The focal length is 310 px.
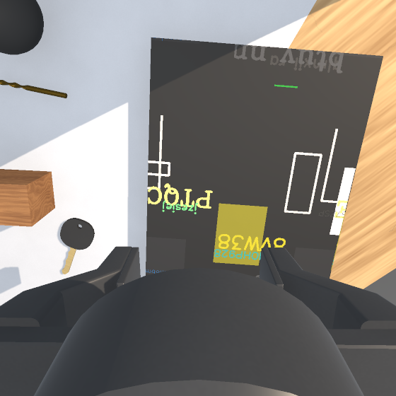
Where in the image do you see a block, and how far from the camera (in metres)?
(25, 197), 0.215 metres

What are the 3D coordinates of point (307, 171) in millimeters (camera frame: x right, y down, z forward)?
(80, -20, 231)

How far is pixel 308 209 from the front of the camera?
0.789 feet

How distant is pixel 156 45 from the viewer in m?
0.20

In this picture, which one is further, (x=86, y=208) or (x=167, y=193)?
(x=86, y=208)

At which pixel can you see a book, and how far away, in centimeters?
(252, 153), 22.7 centimeters

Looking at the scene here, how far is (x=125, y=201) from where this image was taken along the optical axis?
255 mm

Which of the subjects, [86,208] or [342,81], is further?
[86,208]

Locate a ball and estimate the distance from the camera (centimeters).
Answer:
(20, 25), 18.4 centimeters

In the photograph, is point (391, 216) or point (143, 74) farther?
point (391, 216)

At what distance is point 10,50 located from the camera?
0.635 feet

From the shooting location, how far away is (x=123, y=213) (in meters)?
0.26

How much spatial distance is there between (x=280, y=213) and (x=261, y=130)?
0.07 m

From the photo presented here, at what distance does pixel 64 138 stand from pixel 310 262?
0.712 feet

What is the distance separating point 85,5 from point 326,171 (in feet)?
0.66

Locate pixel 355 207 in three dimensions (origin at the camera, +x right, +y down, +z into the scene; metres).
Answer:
(0.128, 0.007, 0.256)

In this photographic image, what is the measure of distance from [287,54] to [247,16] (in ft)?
0.12

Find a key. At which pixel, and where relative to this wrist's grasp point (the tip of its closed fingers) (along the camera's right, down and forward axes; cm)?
(76, 238), offset (-10.3, 0.8, 14.4)

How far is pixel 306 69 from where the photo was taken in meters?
0.21

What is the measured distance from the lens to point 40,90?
225 mm

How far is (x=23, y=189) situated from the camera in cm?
21.3
